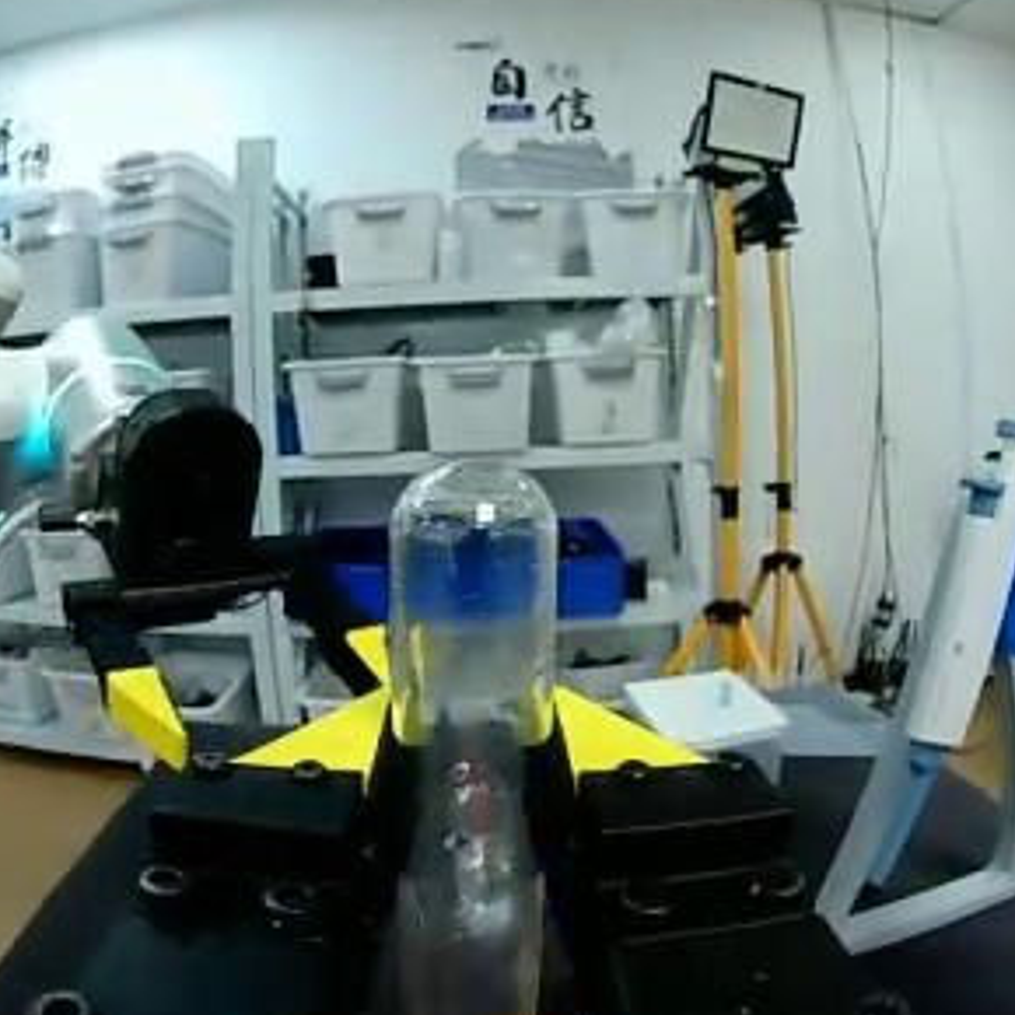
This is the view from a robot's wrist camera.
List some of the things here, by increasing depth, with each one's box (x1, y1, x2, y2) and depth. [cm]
1. yellow tripod: [665, 168, 840, 682]; 169.9 cm
2. white storage bin: [413, 354, 536, 452]; 174.3 cm
3. white storage bin: [550, 350, 665, 444]; 176.6 cm
4. white storage bin: [284, 357, 410, 455]; 176.7 cm
5. white storage bin: [98, 196, 231, 308]; 179.7 cm
6. white storage bin: [322, 192, 441, 287]; 179.7 cm
7. white storage bin: [578, 189, 690, 287]; 181.6 cm
8. white storage bin: [24, 528, 108, 612]; 182.3 cm
9. white storage bin: [452, 192, 570, 280]; 183.5 cm

